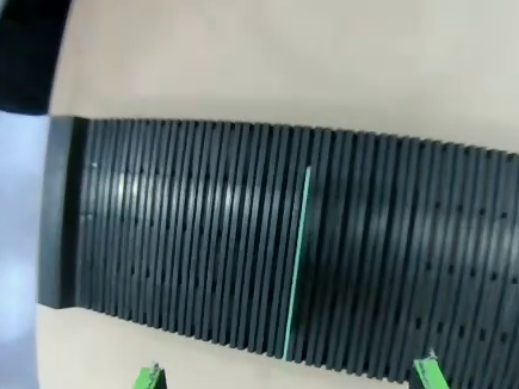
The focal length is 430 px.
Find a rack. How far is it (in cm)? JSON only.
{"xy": [448, 283], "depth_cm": 29.0}
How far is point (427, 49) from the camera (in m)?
0.300
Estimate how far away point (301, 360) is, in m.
0.328
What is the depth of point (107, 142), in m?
0.354
